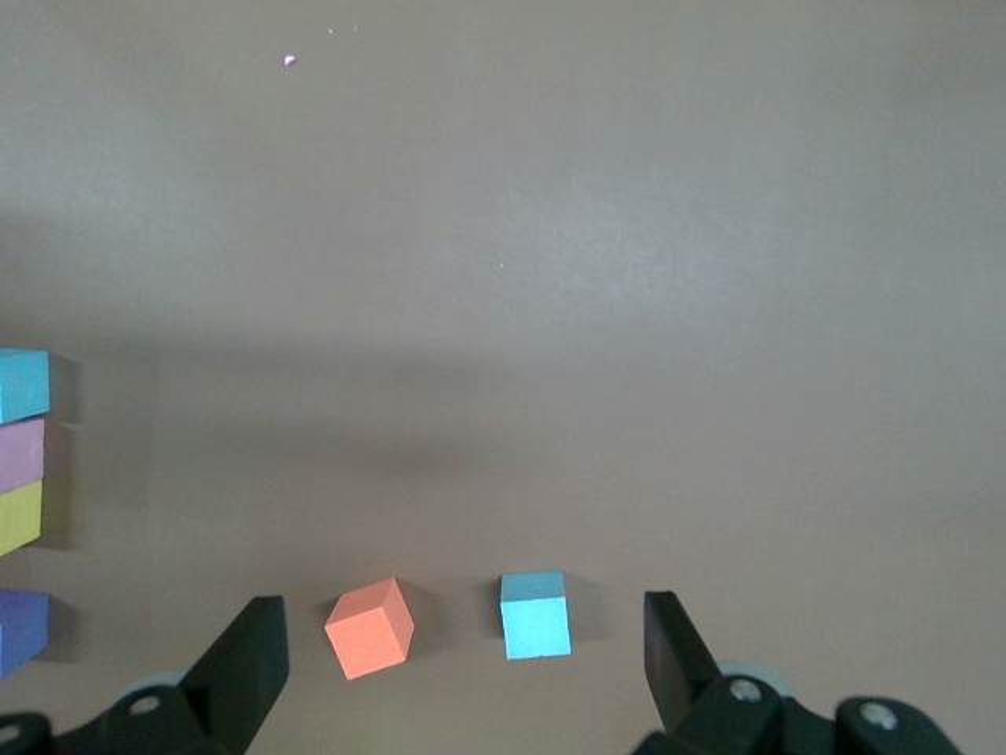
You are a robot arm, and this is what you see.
Compared to 2 cm, is the light blue cube at (532,598) wider? Yes or no? Yes
What is the distance between the camera and the light blue cube at (532,598)? 57.4 cm
